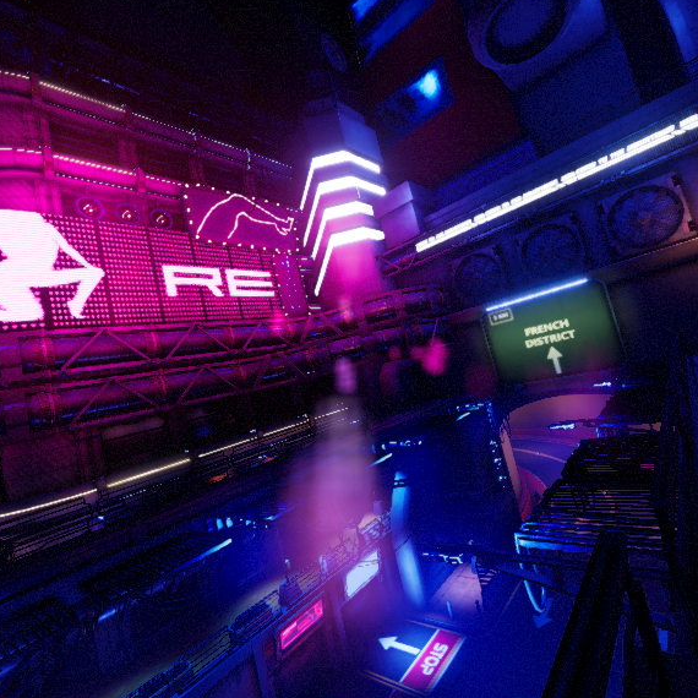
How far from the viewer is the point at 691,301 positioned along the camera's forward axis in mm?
21136

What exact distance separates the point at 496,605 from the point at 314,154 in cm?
3754

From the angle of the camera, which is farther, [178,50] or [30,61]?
[178,50]

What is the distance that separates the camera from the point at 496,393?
26.7 metres

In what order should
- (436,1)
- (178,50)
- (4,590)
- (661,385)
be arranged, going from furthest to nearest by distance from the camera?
(178,50), (436,1), (661,385), (4,590)

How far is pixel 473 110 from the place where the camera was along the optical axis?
36.1 m

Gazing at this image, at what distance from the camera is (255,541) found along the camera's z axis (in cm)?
1604

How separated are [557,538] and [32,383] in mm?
22857

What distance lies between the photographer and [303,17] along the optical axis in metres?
43.1

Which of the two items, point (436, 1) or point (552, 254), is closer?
point (552, 254)

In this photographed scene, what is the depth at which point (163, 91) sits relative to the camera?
119 ft

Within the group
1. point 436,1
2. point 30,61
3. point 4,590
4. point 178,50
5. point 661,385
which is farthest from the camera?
point 178,50

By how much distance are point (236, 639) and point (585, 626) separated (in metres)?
23.1

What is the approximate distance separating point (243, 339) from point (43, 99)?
18.3 m

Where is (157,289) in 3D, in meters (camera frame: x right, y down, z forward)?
(-11.86, -3.71, 24.01)

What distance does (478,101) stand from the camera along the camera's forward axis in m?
35.7

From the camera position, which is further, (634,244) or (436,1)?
(436,1)

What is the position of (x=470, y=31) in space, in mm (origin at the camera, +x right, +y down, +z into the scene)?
(7123, -18622, 22388)

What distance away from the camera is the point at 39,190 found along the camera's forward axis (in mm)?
21672

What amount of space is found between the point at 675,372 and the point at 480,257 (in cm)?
2318

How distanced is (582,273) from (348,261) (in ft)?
59.6

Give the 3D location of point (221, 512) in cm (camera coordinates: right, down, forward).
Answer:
(-407, 517, 1258)

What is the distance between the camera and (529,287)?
92.5 ft
